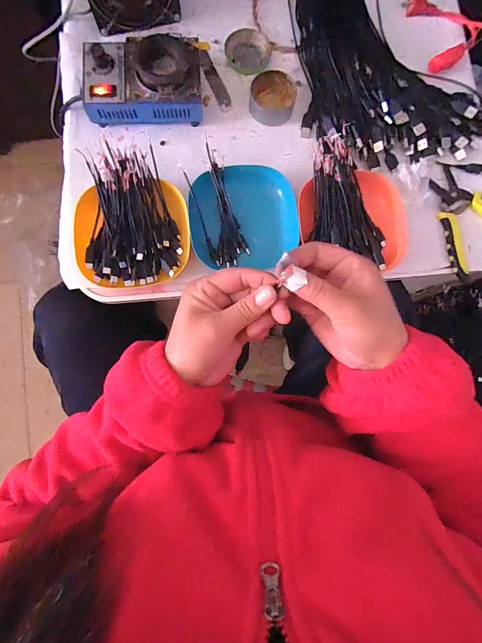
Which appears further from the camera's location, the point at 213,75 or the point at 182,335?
the point at 213,75

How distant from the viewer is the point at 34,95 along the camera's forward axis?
863mm

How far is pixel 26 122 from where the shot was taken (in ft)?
3.048

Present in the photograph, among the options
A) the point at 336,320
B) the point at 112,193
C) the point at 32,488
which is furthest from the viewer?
the point at 112,193

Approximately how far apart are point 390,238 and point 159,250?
0.999ft

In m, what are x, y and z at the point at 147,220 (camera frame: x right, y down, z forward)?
(-0.116, -0.125, 0.401)

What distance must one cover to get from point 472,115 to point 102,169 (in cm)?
50.3

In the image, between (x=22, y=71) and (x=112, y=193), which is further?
(x=22, y=71)

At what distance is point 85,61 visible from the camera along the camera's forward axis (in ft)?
1.358

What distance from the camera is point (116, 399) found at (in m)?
0.268

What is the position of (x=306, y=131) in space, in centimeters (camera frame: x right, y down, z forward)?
(9.3, -26.9, 45.7)

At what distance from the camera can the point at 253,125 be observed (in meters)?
0.458

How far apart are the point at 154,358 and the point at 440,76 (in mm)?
572

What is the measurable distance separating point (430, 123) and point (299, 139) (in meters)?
0.179

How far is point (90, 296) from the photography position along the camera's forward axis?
416 millimetres

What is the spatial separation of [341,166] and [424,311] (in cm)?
28.0

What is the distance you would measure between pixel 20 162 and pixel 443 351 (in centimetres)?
129.0

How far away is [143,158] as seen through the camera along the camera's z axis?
15.89 inches

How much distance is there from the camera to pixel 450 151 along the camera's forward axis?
0.460 metres

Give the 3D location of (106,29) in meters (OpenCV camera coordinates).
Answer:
(-0.188, -0.408, 0.451)

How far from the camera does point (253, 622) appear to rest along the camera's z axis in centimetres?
16.9

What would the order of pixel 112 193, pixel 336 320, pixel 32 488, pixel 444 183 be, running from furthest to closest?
pixel 444 183 > pixel 112 193 > pixel 32 488 > pixel 336 320
